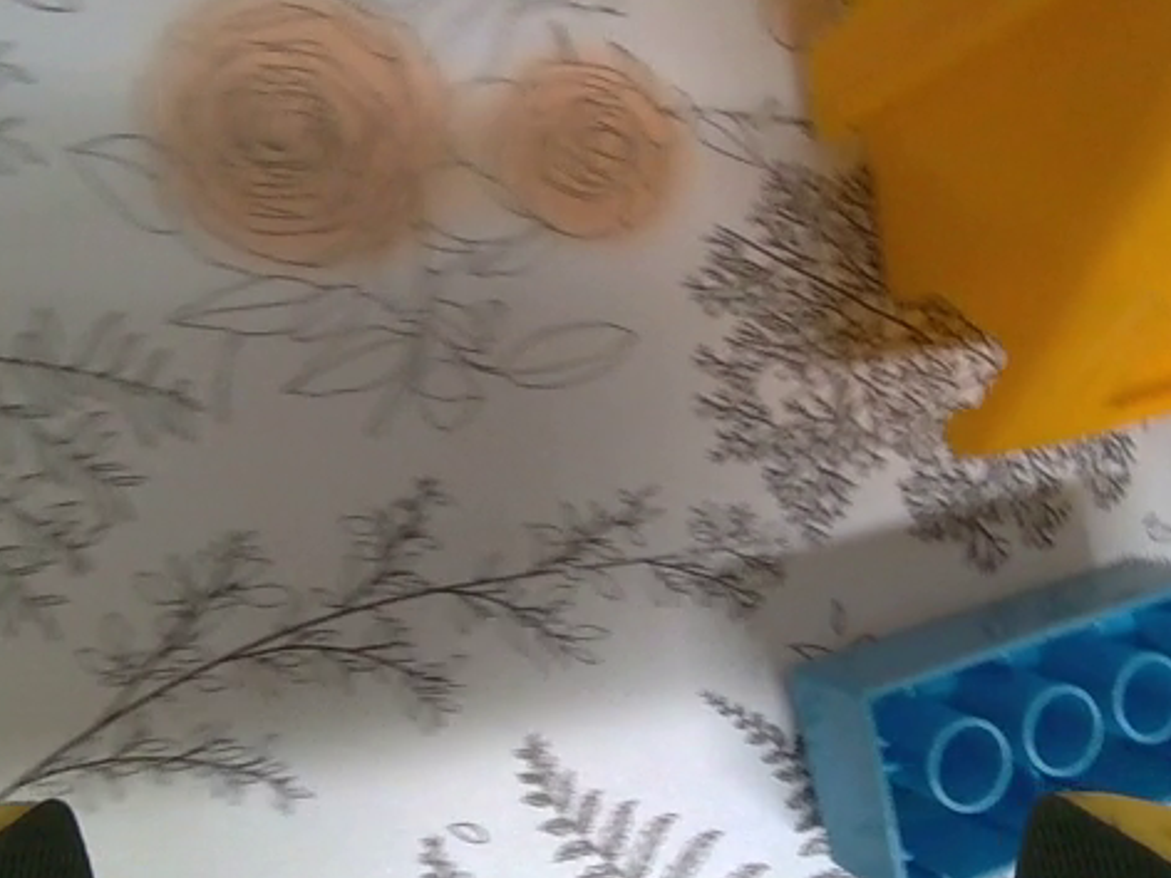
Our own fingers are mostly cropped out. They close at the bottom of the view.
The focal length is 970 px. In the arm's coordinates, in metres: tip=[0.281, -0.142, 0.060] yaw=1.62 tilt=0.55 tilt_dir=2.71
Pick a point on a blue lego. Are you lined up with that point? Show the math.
Blue lego: at (1097, 680)
Spot straight below the gripper: (462, 742)
Error right in the picture ≈ 0.091 m
Error up in the picture ≈ 0.007 m
Picture right, in the arm's axes = (cos(yaw), sin(yaw)) = (cos(1.62), sin(1.62)) = (-0.049, 0.999)
Picture up, in the arm's axes = (-sin(yaw), cos(yaw)) = (-0.999, -0.049)
Move = error right × picture right + error up × picture up = 0.091 × (-0.049, 0.999) + 0.007 × (-0.999, -0.049) = (-0.011, 0.091) m
Goal = tip + move = (0.281, -0.142) + (-0.011, 0.091) = (0.270, -0.051) m
Length of the move = √((-0.011)² + 0.091²) = 0.092 m
Lined up (within 0.02 m)? 0.092 ≥ 0.02, so no
